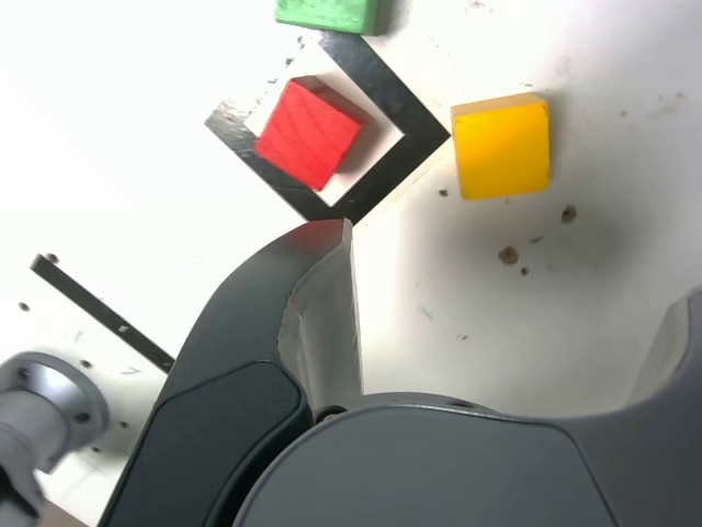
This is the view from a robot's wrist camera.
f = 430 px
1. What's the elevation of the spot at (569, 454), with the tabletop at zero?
20.5 cm.
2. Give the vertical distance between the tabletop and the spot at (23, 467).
6.9 cm.
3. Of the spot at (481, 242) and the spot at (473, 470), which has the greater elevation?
The spot at (473, 470).
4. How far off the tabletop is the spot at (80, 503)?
0.0 cm.
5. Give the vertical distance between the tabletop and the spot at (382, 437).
20.5 cm.
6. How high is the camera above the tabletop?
24.6 cm.
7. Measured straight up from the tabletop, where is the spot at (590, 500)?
21.1 cm.
